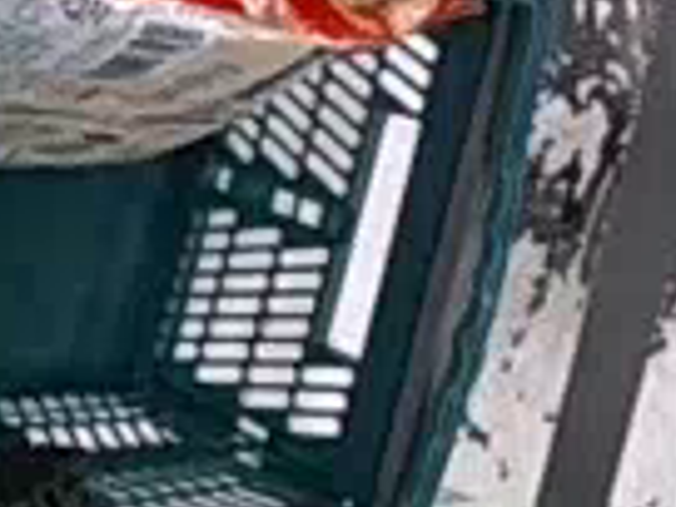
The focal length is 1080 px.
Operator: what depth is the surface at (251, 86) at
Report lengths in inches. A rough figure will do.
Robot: 12 in.
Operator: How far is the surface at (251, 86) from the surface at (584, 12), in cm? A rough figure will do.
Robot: 172 cm.
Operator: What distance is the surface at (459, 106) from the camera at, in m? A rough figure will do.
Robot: 0.36 m.
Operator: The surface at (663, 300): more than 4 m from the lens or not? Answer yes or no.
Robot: No.
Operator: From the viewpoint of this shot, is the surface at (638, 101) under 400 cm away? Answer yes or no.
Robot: Yes.
